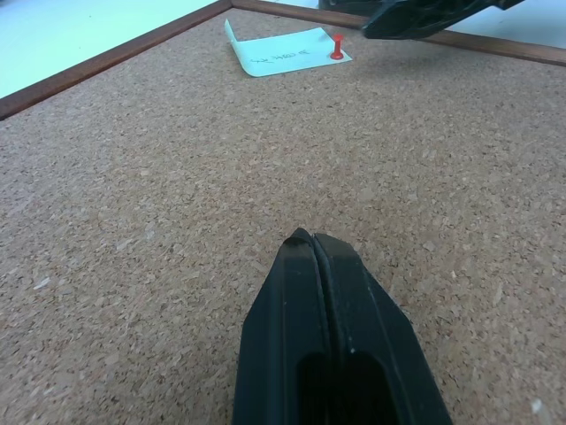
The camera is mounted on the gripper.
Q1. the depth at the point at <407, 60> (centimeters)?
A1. 19.9 cm

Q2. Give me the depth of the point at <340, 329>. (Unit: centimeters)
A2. 6.2 cm

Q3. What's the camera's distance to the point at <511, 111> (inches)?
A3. 6.3 in

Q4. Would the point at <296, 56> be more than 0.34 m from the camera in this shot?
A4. no

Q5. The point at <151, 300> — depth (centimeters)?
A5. 10.2 cm

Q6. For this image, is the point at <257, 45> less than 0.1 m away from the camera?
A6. no

